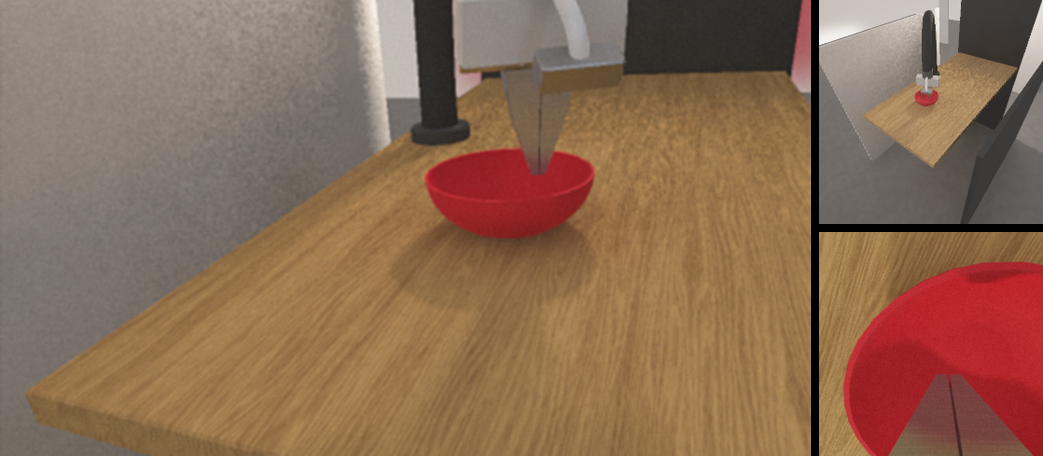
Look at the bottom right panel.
closer one? the spot at (x=968, y=309) / the spot at (x=995, y=400)
1) the spot at (x=995, y=400)
2) the spot at (x=968, y=309)
=> 2) the spot at (x=968, y=309)
the depth at the bowl at (x=978, y=342)?
1) 33.9 cm
2) 71.2 cm
3) 16.1 cm
=> 3) 16.1 cm
Give me the depth of the spot at (x=989, y=345).
1) 24.7 cm
2) 16.2 cm
=> 2) 16.2 cm
Which one is closer to the lens, the spot at (x=1038, y=438) or the spot at (x=975, y=242), in this image?
1) the spot at (x=1038, y=438)
2) the spot at (x=975, y=242)
=> 2) the spot at (x=975, y=242)
How far is the spot at (x=989, y=345) located from the bowl at (x=978, y=342) (cm)?
=> 0.8 cm
